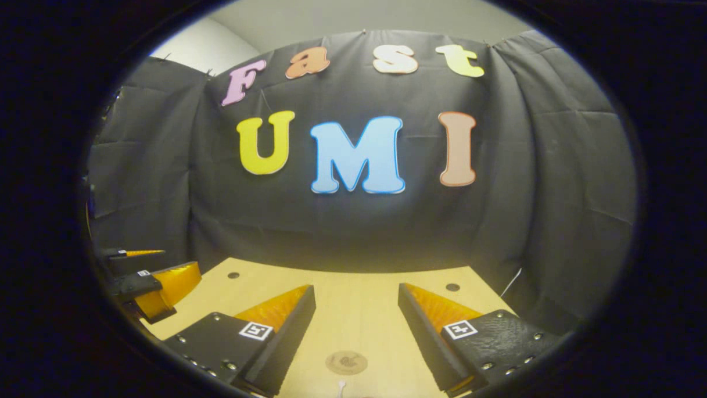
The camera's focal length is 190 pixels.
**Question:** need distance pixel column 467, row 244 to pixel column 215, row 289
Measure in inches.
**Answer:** roughly 40.3 inches

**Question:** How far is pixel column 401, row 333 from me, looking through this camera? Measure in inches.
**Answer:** roughly 13.9 inches

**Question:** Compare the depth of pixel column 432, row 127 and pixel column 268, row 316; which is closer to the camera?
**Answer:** pixel column 268, row 316

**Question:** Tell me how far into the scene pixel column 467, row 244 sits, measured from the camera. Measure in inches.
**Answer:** roughly 24.7 inches

